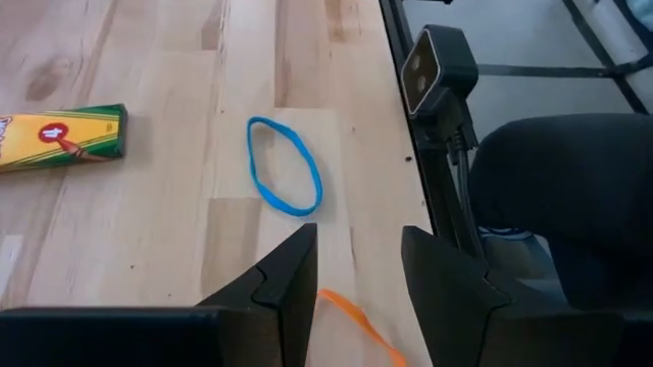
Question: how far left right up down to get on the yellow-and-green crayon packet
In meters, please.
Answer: left: 0.161 and up: 0.017

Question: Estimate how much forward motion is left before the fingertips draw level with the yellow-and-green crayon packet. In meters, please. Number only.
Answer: 0.093

